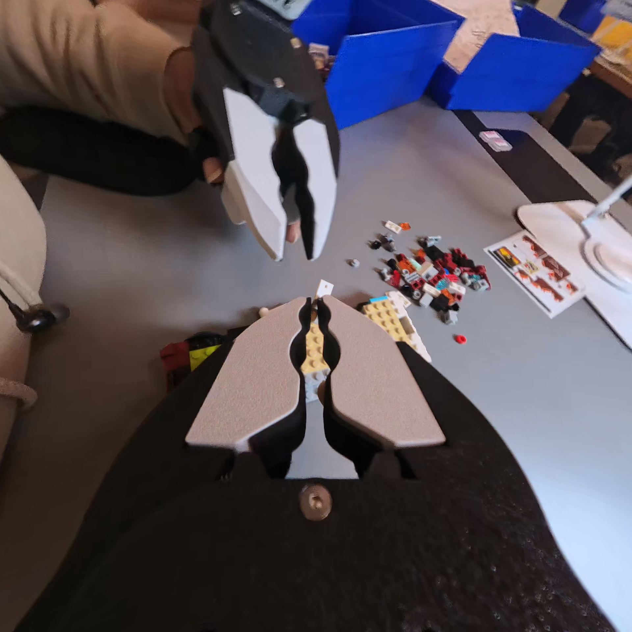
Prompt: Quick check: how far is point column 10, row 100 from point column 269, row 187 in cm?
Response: 28.9 centimetres

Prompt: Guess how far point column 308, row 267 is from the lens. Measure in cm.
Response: 24.5 centimetres

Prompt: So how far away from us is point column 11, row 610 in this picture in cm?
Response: 12.0 centimetres

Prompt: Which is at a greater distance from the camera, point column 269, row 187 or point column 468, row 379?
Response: point column 468, row 379

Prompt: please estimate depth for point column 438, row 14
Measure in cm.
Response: 39.7 centimetres

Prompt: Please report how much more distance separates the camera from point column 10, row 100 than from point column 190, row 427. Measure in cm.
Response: 17.1 centimetres

